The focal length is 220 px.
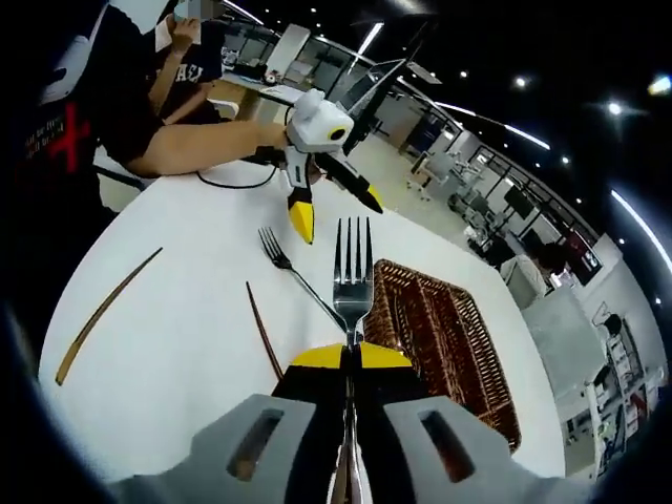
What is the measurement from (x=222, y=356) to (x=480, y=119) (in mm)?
6155

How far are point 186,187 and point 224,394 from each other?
1.028 feet

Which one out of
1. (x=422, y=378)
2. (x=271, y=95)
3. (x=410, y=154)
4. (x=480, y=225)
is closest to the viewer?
(x=422, y=378)

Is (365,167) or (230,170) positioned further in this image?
(365,167)

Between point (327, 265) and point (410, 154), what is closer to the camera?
point (327, 265)

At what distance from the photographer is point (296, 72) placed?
4.276m

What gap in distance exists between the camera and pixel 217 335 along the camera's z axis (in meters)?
0.180

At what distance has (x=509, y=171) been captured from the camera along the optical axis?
4.320m

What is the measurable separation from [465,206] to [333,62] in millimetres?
4882

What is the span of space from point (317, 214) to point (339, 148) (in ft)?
0.533

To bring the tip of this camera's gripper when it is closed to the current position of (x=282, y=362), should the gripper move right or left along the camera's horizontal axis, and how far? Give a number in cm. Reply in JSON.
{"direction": "left", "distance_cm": 7.8}

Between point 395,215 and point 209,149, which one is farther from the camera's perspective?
point 395,215

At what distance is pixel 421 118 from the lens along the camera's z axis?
4.878 meters

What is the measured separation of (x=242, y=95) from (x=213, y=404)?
6.665 feet

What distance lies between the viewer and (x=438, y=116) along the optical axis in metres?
4.754

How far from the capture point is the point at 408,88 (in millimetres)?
4557

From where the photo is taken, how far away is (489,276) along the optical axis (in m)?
0.738

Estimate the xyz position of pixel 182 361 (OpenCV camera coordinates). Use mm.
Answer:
(-152, 108, 139)

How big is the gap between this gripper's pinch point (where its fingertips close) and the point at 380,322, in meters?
0.137

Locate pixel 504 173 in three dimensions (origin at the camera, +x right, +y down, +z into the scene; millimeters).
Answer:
(3943, -1777, 4410)

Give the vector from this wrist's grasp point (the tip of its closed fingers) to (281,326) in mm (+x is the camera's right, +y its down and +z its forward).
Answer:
(-85, 36, 101)

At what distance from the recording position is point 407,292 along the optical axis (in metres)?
0.354

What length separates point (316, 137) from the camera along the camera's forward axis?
0.799 ft

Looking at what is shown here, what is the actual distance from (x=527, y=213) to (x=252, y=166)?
4.243 metres

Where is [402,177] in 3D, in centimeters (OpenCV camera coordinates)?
(111.0, -135.3, 432.6)

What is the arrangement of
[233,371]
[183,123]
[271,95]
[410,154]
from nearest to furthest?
[233,371]
[271,95]
[183,123]
[410,154]

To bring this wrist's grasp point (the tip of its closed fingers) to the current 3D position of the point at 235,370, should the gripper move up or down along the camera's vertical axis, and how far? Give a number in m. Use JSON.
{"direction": "down", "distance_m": 0.064}
